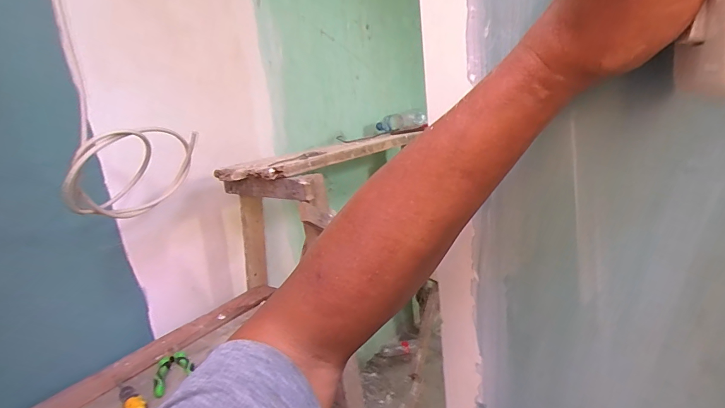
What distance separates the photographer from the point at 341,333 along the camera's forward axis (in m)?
0.259

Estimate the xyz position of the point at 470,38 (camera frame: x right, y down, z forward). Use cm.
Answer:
(8.5, -13.1, 30.0)

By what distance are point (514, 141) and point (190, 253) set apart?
116.9 centimetres

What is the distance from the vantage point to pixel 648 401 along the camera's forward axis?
0.279 metres

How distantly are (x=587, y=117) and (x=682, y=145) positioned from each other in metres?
0.055

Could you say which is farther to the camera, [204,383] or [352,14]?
[352,14]

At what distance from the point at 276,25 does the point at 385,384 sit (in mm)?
1552

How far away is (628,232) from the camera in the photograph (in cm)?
26.2

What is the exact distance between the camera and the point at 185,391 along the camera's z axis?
226mm

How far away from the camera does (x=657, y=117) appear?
0.234 meters

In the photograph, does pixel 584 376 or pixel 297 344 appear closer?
pixel 297 344

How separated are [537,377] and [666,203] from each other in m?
0.188

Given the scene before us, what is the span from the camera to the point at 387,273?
24.6 cm

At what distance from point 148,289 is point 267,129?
632 mm

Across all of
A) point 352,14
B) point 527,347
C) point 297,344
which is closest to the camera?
point 297,344

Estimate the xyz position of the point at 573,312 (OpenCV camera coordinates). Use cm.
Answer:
(16.8, 8.7, 30.2)

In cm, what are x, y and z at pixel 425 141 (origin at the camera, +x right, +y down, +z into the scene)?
(4.0, -3.9, 23.7)

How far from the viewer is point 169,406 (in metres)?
0.225

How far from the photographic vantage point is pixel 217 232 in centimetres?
123.9

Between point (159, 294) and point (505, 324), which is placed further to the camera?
point (159, 294)

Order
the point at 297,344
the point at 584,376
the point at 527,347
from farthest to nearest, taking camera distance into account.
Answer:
1. the point at 527,347
2. the point at 584,376
3. the point at 297,344

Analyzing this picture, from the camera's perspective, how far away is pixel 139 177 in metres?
0.895

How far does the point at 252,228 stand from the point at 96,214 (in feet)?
1.370
